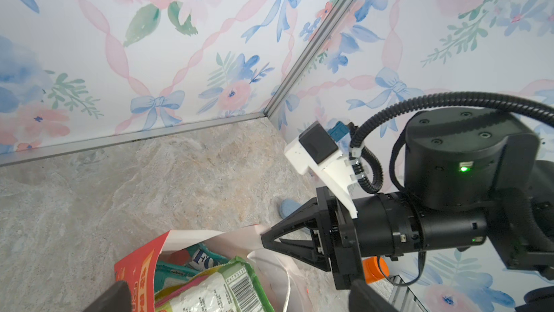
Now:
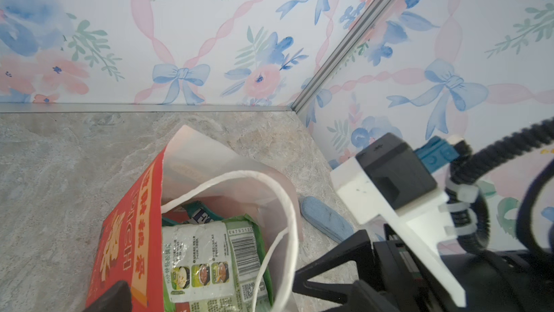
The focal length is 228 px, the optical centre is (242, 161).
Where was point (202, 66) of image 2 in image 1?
[177, 93]
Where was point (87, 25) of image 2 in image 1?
[65, 77]
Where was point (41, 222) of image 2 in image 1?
[47, 268]
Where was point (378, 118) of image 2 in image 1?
[341, 119]
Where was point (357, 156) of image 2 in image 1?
moved
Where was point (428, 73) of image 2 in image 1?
[378, 79]
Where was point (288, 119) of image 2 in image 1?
[261, 126]
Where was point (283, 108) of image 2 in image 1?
[256, 114]
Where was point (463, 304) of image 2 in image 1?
moved
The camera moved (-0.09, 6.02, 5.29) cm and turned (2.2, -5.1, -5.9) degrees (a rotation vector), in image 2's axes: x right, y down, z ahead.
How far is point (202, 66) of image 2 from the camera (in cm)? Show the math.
Same point in image 1: (177, 93)
Lens distortion: small, but non-square pixels can throw off triangulation
Estimated depth ≈ 56.6 cm
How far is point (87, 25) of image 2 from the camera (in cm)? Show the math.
Same point in image 1: (65, 77)
Lens distortion: small, but non-square pixels can throw off triangulation
Estimated depth ≈ 38.4 cm
